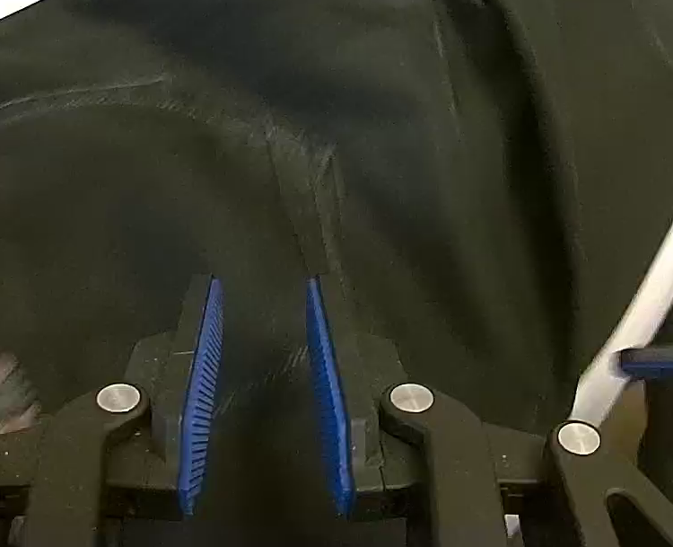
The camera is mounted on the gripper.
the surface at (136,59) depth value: 7.4 in.
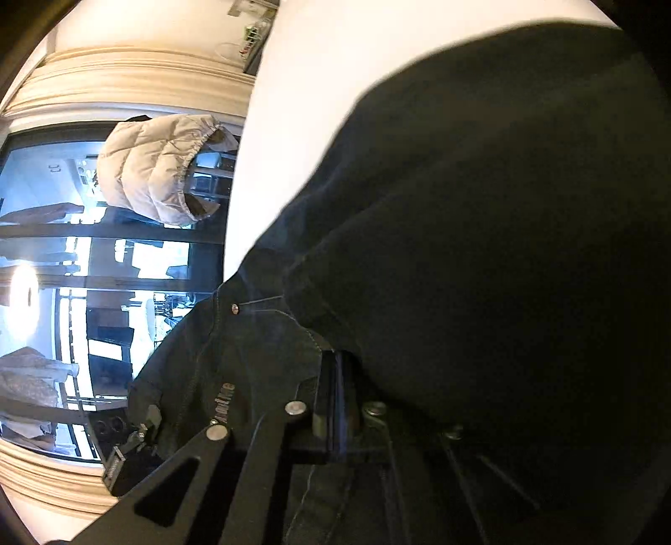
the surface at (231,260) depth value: 15.3 in.
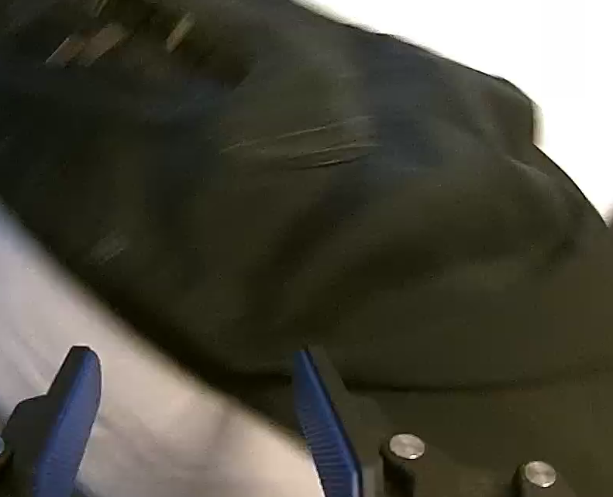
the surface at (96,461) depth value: 6.3 in.
